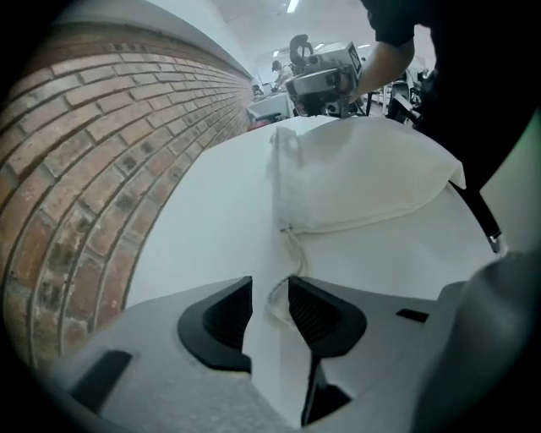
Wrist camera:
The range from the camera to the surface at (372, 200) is 12.6 centimeters.
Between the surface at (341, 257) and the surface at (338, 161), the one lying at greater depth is the surface at (338, 161).
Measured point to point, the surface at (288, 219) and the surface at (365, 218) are 8.5 centimeters apart.
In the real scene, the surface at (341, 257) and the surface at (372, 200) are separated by 7.9 centimeters, point to point.
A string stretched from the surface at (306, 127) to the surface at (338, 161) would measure 19.7 centimeters.
